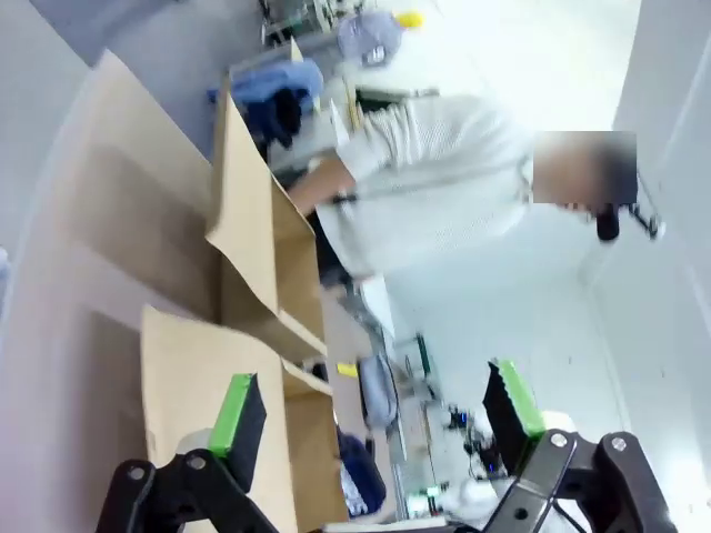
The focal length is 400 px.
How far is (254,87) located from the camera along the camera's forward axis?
83.00 inches

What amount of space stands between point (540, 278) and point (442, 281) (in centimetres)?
113.7

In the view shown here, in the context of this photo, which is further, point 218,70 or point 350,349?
point 218,70

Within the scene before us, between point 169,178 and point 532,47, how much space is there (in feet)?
10.007

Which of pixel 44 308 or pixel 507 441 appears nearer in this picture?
pixel 507 441

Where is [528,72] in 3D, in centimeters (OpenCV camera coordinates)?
(136.3, -157.4, 270.6)

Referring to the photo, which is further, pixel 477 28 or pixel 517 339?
pixel 517 339

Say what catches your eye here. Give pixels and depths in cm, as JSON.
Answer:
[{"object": "box", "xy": [190, 368], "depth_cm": 31.8}]

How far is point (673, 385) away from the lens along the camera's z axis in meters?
2.664

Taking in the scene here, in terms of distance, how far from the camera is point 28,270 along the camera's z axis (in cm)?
24.2

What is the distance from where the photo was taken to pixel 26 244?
0.798ft

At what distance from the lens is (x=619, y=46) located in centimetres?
239.2

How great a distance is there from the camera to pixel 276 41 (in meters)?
3.281

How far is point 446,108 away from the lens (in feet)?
2.828

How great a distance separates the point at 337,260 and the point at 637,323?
3580mm

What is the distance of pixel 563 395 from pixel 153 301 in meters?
4.051

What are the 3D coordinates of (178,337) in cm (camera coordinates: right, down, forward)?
(-15.2, 5.6, 32.1)

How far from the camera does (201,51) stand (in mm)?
2196
